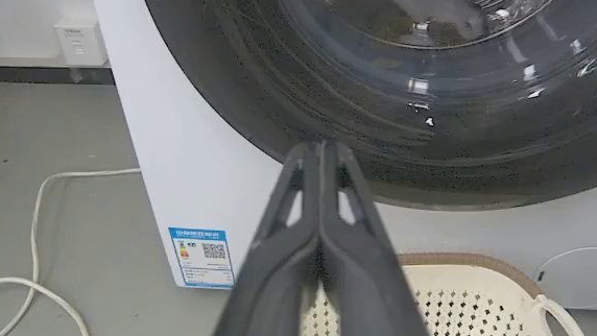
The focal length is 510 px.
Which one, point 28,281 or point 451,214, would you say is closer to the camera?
point 451,214

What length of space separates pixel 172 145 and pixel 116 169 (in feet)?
1.505

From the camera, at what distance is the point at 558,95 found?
40.6cm

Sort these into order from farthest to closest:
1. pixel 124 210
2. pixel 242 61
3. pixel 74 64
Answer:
pixel 74 64
pixel 124 210
pixel 242 61

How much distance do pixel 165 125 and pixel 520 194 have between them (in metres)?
0.345

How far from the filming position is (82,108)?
111.0 centimetres

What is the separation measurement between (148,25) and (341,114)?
0.610 feet

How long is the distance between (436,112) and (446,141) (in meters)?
0.028

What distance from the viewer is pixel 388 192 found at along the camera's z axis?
0.474 metres

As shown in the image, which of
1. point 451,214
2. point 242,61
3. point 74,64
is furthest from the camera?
point 74,64

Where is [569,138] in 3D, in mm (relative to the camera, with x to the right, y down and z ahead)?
(227, -24, 412)

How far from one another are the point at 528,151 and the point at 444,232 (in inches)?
6.43

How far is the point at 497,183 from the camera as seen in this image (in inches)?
17.64

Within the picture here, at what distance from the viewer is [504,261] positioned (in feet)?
1.898

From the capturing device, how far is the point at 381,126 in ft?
1.471

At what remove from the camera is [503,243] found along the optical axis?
0.561 m

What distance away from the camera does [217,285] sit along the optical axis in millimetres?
676

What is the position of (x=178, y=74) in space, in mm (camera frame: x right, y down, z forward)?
(-110, -86, 472)

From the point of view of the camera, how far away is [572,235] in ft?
1.770

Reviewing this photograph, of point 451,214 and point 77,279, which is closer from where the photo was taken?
point 451,214

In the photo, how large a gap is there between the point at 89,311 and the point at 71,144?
0.413 metres

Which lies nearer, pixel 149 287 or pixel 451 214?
pixel 451 214

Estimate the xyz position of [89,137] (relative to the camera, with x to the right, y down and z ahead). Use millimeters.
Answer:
(-413, -61, 1028)
